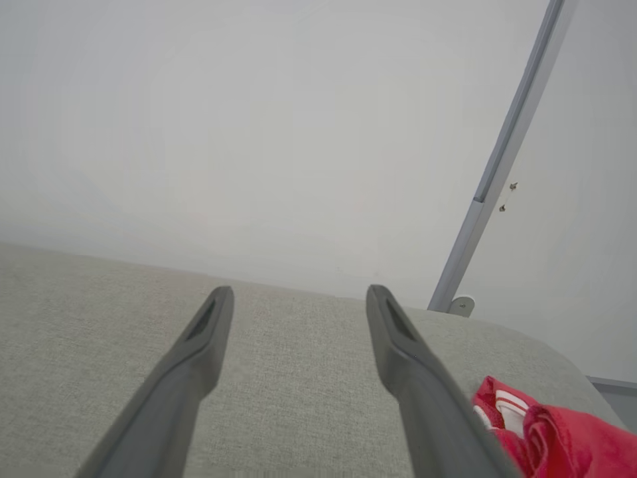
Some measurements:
the surface at (62,30) ↔ the surface at (476,153) distance (cm)	58.7
more distant: the surface at (17,433) or the surface at (476,153)	surface at (476,153)
camera range to the surface at (62,30) (cm)	41.8
line length the surface at (43,121) to the surface at (204,155) (cm)	25.4
distance the surface at (438,120) to the surface at (244,62) (cm)	27.1
the surface at (438,120) depth from viewpoint (cm)	46.8
